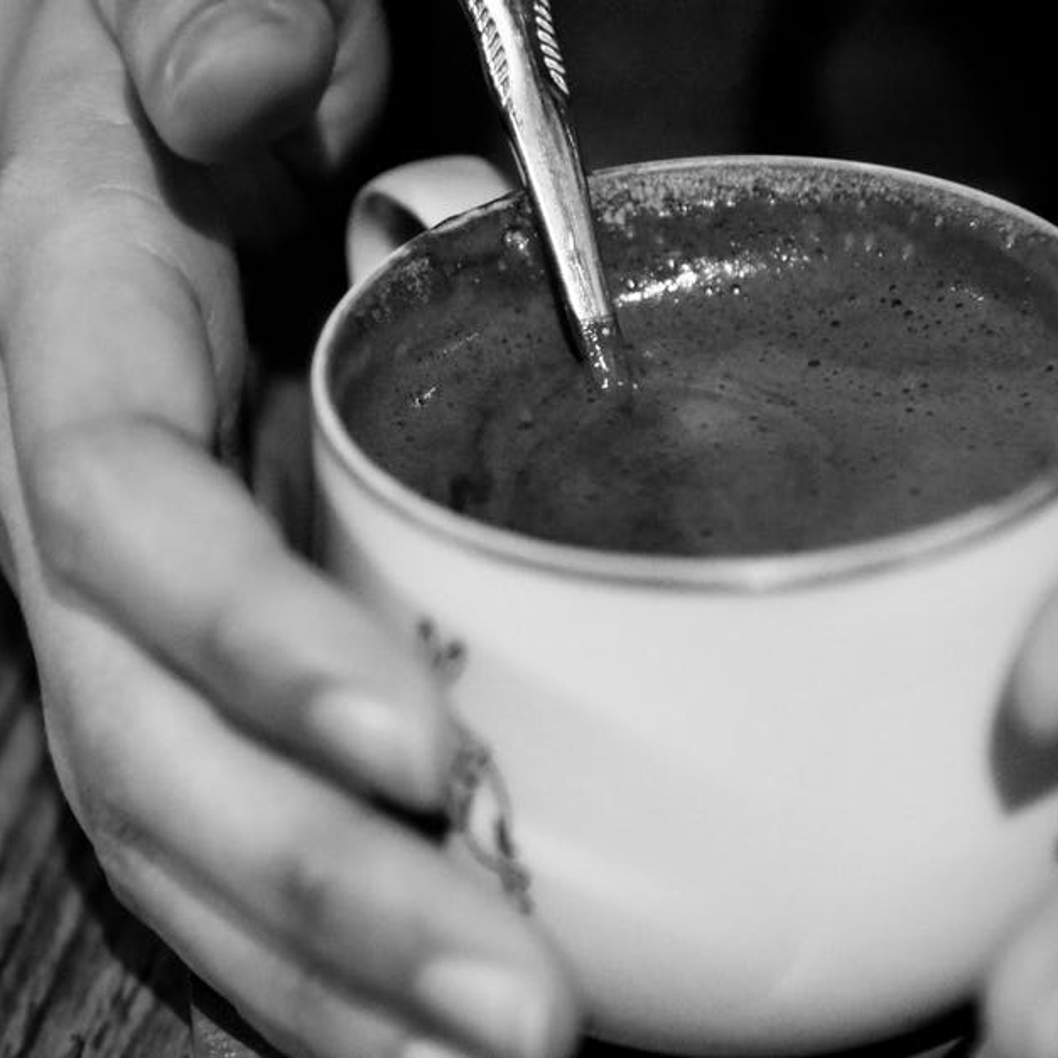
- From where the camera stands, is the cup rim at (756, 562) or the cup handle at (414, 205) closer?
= cup rim
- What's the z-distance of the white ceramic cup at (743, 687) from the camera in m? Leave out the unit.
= 0.284
